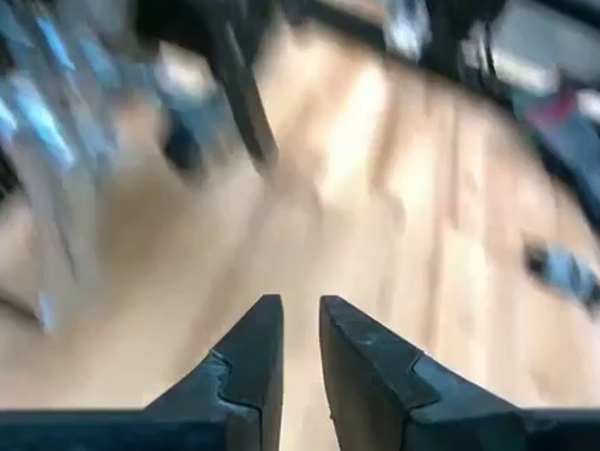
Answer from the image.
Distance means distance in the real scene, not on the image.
Measured point to point, the point at (300, 297) and the point at (26, 321) are 19.3 cm apart.
The range from the camera to the point at (500, 326) is 41.4 cm.
Of the point at (300, 297) and the point at (436, 136), the one in front from the camera's view is the point at (300, 297).
A string stretched from the point at (436, 136) to the point at (255, 333) would measure 54.1 cm.
In the comparison between the point at (255, 333) and the point at (331, 240), the closer to the camera is the point at (255, 333).
The photo places the point at (532, 199) at a depth of 55.8 cm.
